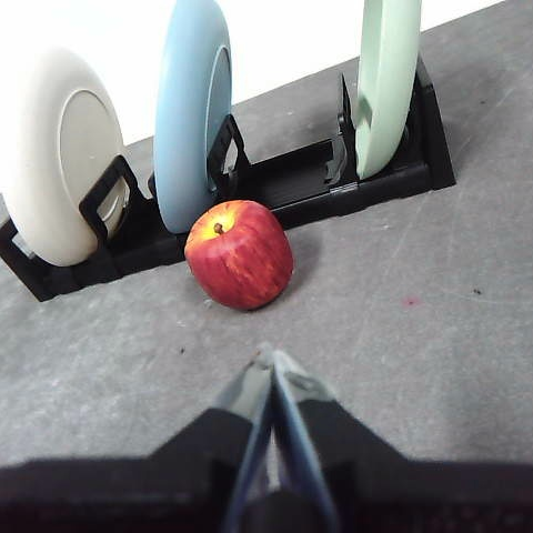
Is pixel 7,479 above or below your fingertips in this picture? below
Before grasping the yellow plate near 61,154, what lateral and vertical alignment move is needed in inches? 6.6 left and 0.4 up
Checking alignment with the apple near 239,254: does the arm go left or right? left
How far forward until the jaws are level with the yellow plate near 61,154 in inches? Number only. 11.4
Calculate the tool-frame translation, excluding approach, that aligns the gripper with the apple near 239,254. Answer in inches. 0.8 left and 1.4 down
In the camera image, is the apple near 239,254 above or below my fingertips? above
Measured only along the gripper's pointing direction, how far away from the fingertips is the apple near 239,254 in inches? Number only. 7.1
